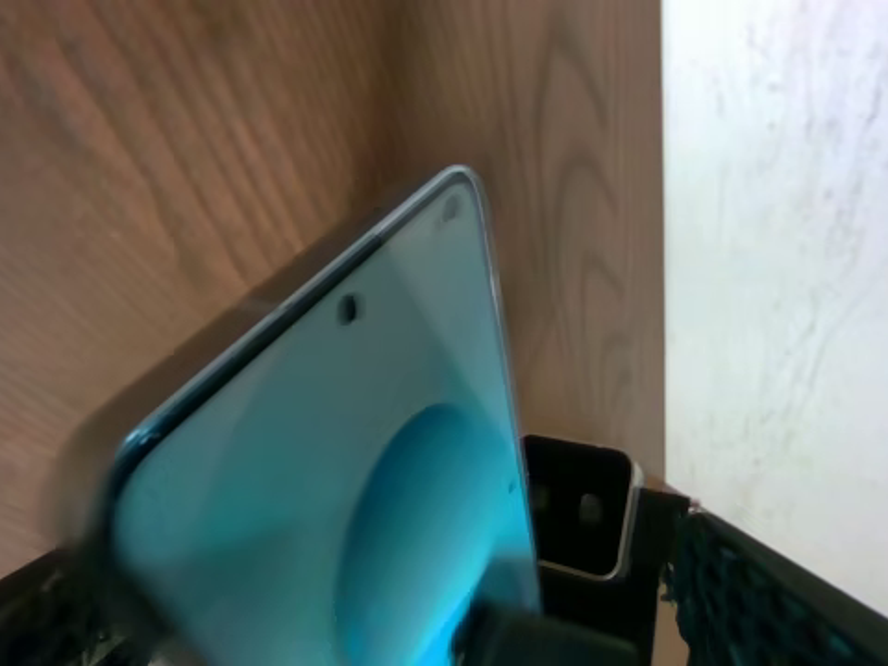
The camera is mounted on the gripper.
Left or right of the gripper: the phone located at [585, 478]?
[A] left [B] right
[B] right
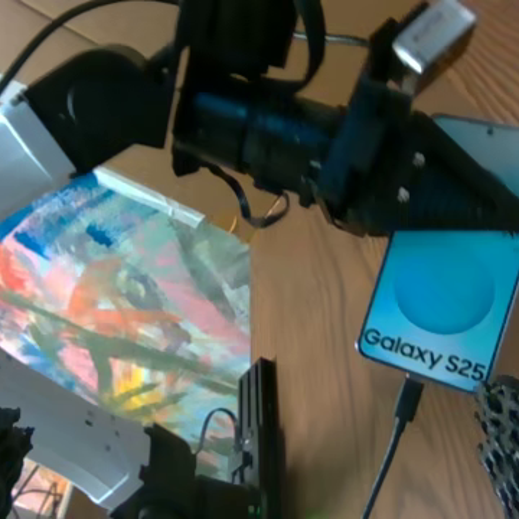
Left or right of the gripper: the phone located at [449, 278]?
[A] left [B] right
[B] right
